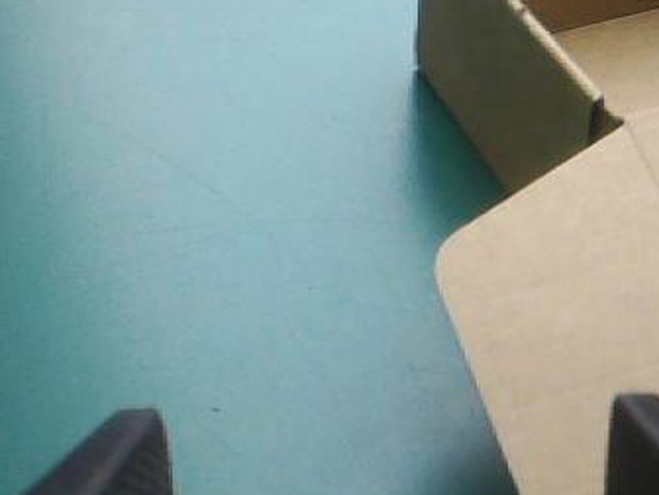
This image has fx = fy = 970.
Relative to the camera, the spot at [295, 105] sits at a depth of 52.4 centimetres.
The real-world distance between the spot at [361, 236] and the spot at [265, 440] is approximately 11.8 centimetres.
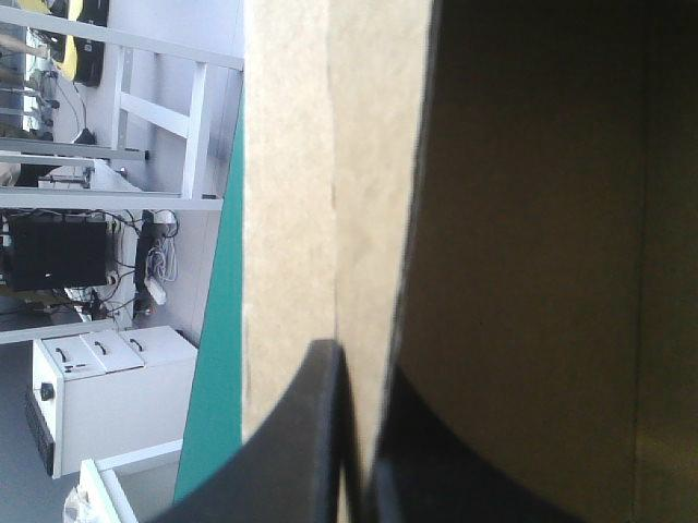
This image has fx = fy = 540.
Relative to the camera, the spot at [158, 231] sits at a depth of 319.6 centimetres.
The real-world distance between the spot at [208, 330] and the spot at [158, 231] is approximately 280.3 centimetres.
